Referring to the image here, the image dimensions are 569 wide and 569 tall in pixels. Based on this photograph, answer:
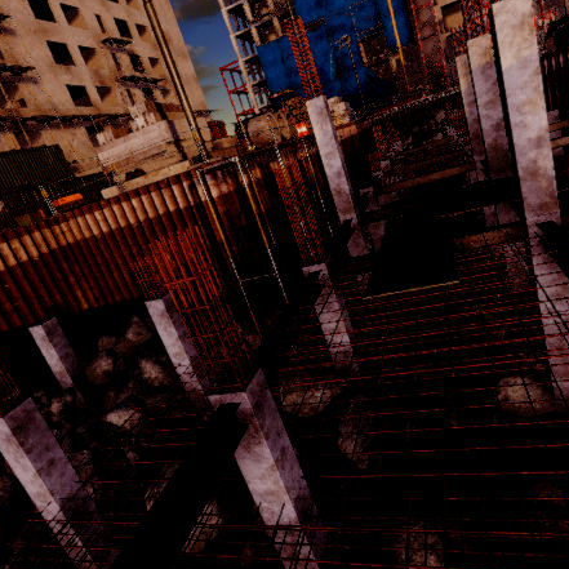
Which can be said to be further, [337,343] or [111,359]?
[111,359]

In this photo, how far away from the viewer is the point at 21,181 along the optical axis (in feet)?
94.0

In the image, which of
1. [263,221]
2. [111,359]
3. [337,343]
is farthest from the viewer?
[263,221]

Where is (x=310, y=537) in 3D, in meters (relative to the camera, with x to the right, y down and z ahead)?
(0.41, 3.96, 6.59)

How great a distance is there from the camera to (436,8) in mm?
58680

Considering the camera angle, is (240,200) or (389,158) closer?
(240,200)

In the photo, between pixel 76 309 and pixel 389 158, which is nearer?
pixel 76 309

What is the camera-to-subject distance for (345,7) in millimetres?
60662

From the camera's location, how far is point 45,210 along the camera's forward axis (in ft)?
95.3

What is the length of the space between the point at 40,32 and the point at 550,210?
4679 centimetres

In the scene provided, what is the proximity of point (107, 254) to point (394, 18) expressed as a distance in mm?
60689

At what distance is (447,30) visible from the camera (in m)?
62.7

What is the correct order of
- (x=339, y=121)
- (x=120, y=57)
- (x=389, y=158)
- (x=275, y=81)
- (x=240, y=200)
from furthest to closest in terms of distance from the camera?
(x=275, y=81)
(x=120, y=57)
(x=339, y=121)
(x=389, y=158)
(x=240, y=200)

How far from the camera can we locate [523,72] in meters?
7.28

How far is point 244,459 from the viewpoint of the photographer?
20.2 feet

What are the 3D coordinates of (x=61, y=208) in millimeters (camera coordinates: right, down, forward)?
(-15669, -5396, 29485)

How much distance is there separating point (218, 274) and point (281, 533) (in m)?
11.3

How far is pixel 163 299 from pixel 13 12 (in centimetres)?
3984

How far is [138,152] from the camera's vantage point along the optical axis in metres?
19.1

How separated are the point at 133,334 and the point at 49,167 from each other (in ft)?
69.7

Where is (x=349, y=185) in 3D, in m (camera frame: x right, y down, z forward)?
(2.25, -3.48, 14.23)

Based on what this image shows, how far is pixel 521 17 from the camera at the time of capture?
698 centimetres

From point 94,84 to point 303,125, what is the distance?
27644 mm
